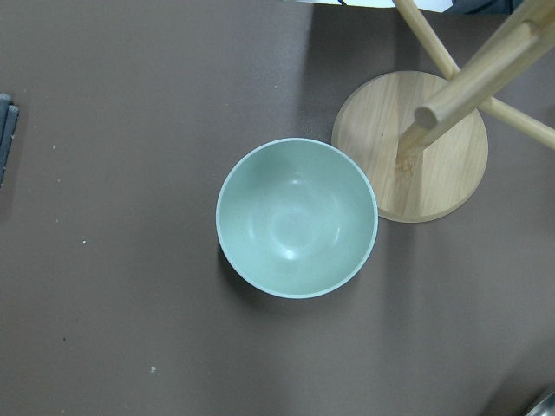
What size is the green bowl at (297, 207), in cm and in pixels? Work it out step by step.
True span ≈ 13.2 cm
Edge pixels: (216, 217), (376, 217)
Apparent span = 376 - 216 = 160 px
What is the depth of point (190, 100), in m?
0.41
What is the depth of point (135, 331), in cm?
37.6
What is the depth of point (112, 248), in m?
0.39
